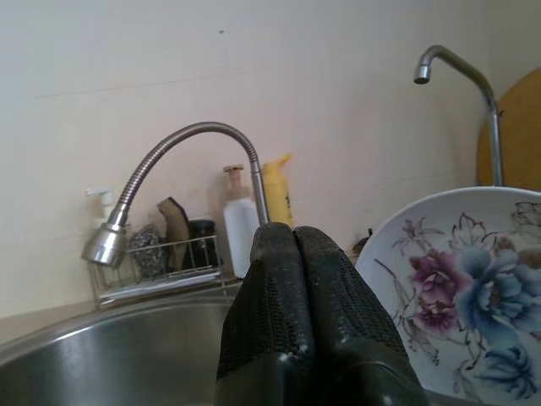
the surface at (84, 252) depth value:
344 millimeters
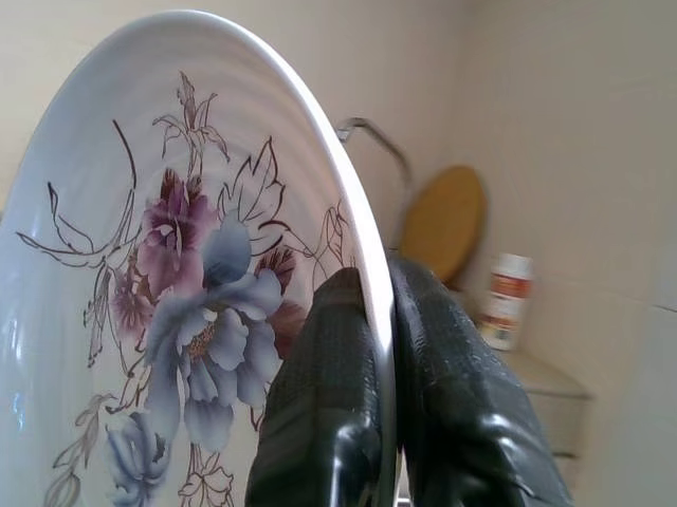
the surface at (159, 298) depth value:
149 millimeters
